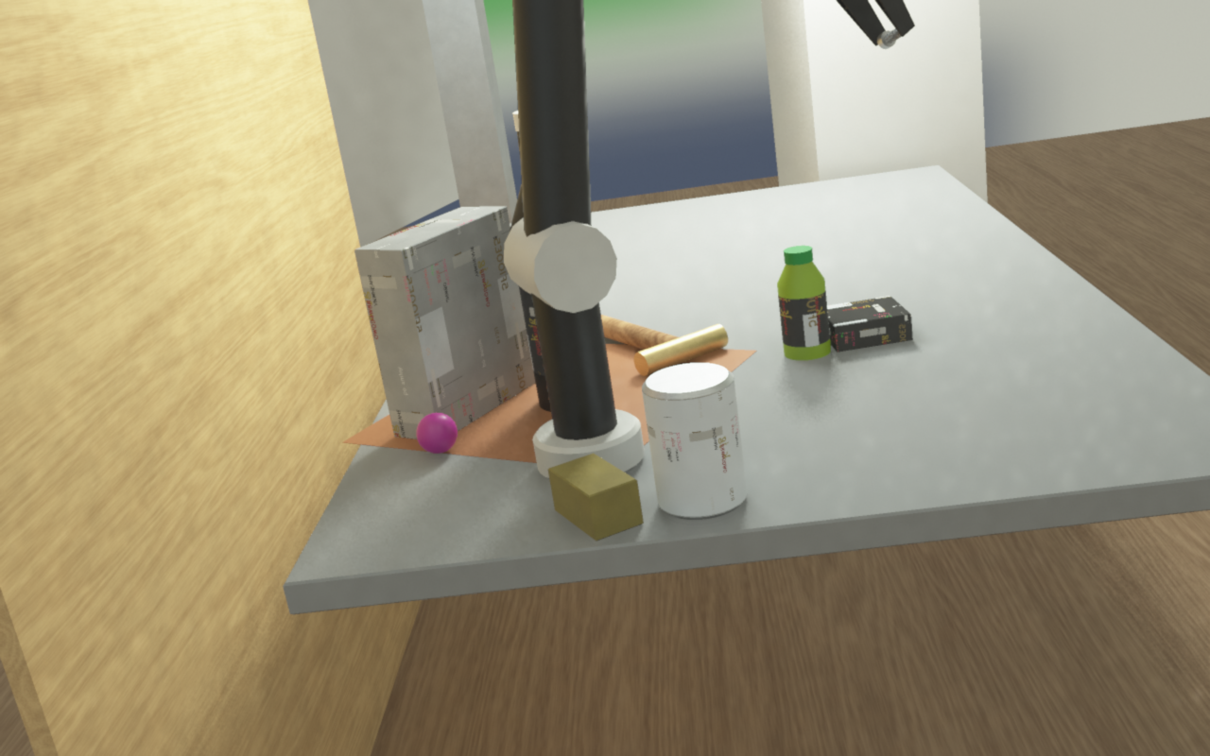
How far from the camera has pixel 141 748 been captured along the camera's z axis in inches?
46.91

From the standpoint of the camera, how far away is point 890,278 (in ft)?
5.095

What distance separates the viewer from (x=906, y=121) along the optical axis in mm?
2161

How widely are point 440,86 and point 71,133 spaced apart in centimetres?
310.2

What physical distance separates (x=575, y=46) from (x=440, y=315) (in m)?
0.334

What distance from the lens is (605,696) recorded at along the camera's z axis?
1.972 metres

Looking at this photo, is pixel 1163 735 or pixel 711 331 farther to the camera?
pixel 1163 735

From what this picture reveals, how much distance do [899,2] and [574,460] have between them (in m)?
0.503

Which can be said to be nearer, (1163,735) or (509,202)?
(1163,735)

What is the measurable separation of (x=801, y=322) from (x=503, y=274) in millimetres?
316

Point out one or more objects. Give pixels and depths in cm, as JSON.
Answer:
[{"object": "can", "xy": [695, 440], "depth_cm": 97.0}, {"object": "bottle", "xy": [803, 306], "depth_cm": 129.4}]

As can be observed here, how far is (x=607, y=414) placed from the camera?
43.40 inches

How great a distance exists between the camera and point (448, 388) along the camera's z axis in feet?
4.085

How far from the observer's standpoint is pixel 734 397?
986 mm

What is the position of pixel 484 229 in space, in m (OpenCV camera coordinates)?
(-0.124, -0.153, 1.276)

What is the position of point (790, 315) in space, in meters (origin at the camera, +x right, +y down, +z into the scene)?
(0.195, -0.066, 1.303)

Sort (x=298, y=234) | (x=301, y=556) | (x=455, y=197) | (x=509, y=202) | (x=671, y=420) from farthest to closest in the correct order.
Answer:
(x=455, y=197) > (x=509, y=202) > (x=298, y=234) > (x=301, y=556) > (x=671, y=420)

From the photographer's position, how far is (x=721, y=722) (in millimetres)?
1865
